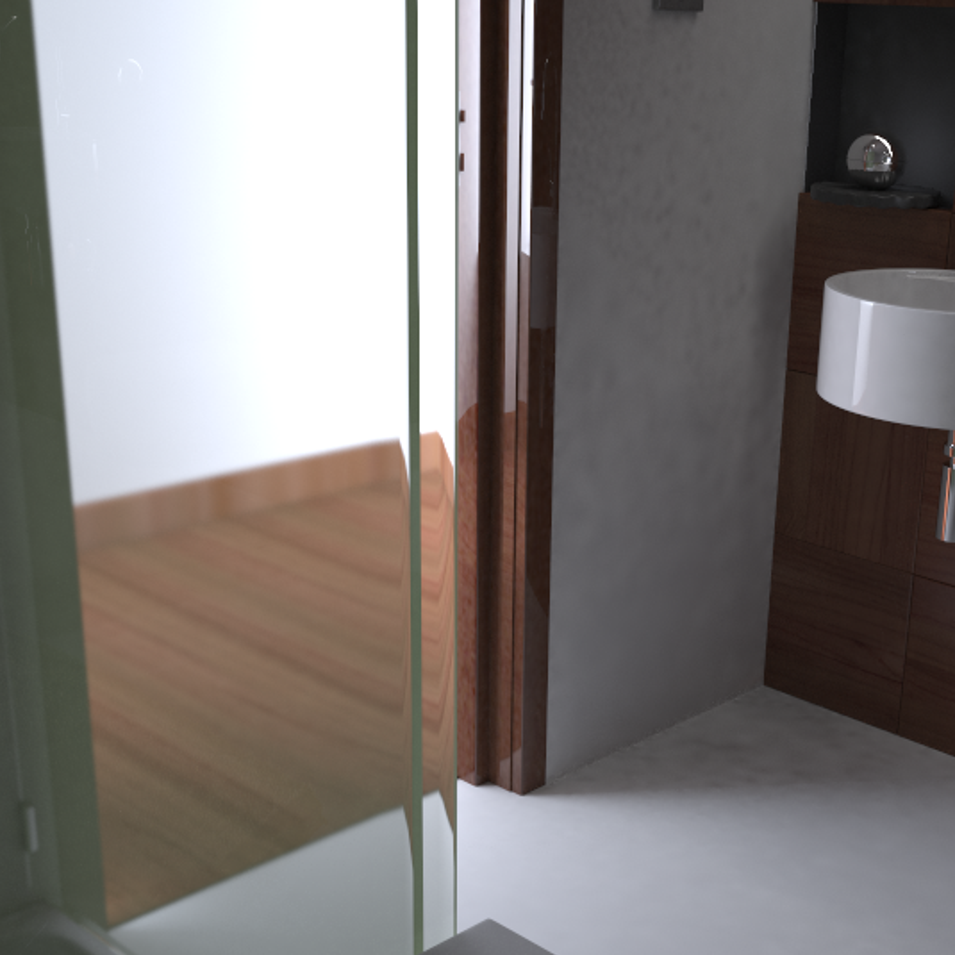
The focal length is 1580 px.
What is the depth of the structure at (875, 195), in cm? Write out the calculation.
Opposite edges: (810, 193), (938, 198)
True size ~ 21.9 cm
Apparent size = sqrt((938 - 810)**2 + (198 - 193)**2) = 128 px
Depth = focal length * true size / apparent size = 1580 * 21.9 / 128 = 270.3 cm
